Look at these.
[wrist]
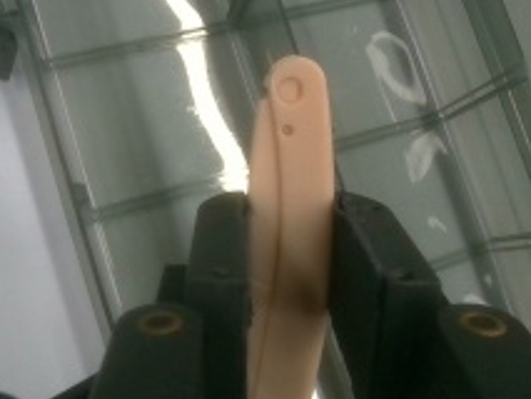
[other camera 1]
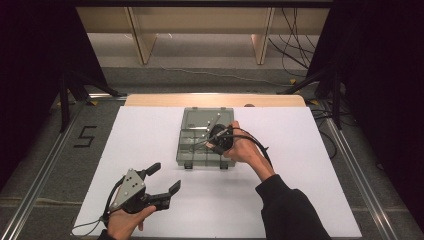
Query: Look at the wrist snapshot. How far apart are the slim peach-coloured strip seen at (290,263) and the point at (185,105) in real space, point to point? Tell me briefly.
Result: Approximately 97 millimetres.
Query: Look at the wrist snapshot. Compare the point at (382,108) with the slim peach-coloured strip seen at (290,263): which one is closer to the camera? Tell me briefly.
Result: The nearer one is the slim peach-coloured strip seen at (290,263).
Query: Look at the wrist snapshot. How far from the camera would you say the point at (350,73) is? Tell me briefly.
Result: It's about 187 millimetres away.
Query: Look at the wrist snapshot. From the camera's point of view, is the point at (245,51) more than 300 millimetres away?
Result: Nope.
